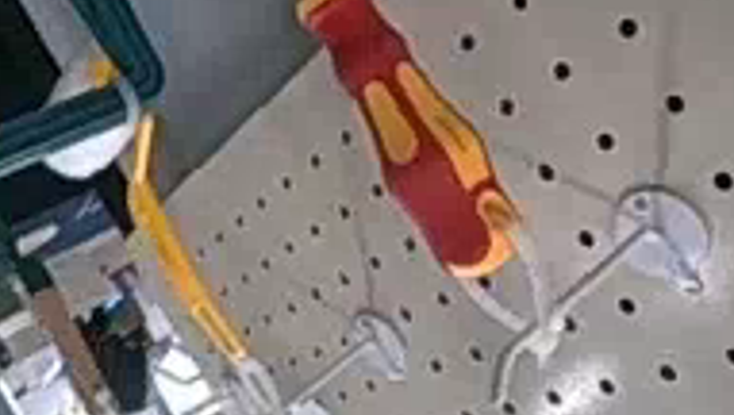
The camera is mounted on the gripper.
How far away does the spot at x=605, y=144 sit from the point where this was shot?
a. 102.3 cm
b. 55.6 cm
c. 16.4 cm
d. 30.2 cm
d. 30.2 cm
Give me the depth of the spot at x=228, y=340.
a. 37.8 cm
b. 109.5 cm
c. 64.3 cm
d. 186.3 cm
a. 37.8 cm
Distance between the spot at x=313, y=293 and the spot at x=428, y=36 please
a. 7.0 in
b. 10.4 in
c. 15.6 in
a. 7.0 in
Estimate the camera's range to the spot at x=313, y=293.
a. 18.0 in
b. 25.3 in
a. 18.0 in
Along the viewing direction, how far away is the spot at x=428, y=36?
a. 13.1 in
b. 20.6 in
a. 13.1 in
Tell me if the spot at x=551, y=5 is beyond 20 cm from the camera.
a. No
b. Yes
b. Yes
